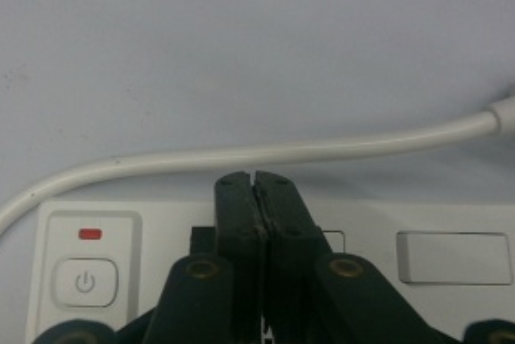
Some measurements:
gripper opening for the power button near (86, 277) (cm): 2
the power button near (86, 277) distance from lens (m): 0.11
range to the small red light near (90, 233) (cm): 11
